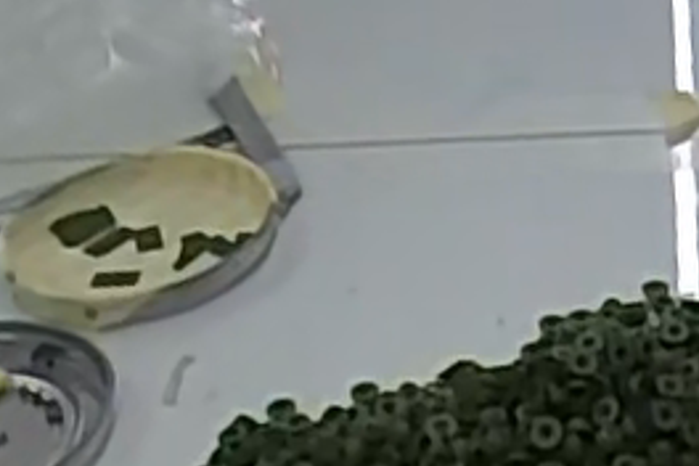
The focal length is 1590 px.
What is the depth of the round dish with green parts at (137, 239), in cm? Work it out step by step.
Opposite edges: (6, 280), (277, 190)
Real span ≈ 8.5 cm
Span in the image = √((277 - 6)² + (280 - 190)²) = 286 px
Distance = focal length × real span / span in the image = 1590 × 8.5 / 286 = 47.3 cm
